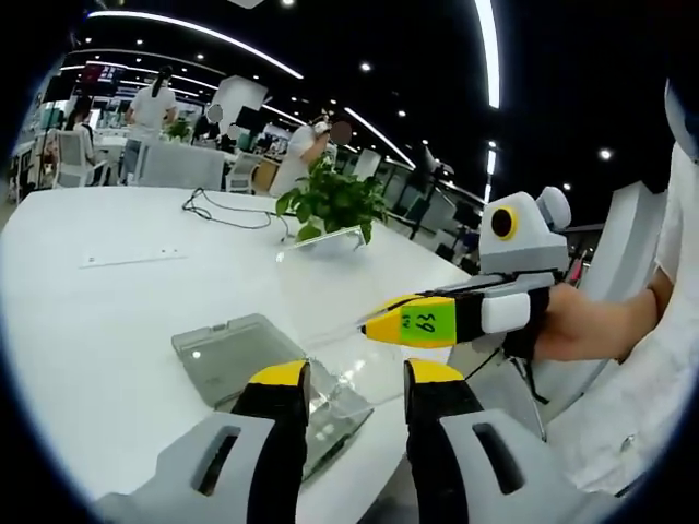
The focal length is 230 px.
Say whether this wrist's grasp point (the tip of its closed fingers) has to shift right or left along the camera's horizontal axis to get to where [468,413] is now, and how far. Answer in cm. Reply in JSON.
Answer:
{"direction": "right", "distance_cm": 3.3}

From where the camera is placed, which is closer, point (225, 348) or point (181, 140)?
point (225, 348)

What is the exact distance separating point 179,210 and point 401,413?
0.850 m

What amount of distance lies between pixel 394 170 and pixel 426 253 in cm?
427.2

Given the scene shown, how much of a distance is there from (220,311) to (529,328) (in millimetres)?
433

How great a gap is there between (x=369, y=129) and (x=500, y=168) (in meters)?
3.087

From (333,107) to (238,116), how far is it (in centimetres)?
255.0

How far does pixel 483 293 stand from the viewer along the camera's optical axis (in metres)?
0.115

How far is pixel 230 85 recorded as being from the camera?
140.27 inches

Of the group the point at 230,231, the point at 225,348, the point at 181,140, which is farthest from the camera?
the point at 181,140

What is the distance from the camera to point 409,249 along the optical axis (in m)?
1.497

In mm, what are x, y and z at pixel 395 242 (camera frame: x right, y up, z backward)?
(279, 123, -1519)

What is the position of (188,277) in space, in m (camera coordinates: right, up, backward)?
(-0.333, -0.033, -0.375)

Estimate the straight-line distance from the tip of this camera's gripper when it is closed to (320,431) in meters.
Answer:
0.199

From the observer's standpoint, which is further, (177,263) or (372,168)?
(372,168)

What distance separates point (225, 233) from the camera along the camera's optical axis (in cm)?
61.8

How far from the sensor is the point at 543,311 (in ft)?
0.375

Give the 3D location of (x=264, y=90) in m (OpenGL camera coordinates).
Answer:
(-2.184, 4.190, -4.162)

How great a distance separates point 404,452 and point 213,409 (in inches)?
10.07

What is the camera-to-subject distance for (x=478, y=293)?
0.384ft

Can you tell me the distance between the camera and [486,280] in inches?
6.47

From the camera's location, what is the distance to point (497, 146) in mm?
3234

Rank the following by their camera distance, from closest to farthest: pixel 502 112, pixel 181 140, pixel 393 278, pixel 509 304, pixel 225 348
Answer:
pixel 509 304 < pixel 225 348 < pixel 393 278 < pixel 181 140 < pixel 502 112

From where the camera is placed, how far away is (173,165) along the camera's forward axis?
0.750 meters

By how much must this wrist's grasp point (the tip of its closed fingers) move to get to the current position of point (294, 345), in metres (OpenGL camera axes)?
(-0.091, -0.065, -0.197)

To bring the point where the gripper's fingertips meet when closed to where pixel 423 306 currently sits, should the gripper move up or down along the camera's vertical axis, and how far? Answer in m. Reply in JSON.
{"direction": "up", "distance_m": 0.036}

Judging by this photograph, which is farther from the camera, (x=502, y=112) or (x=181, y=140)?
(x=502, y=112)
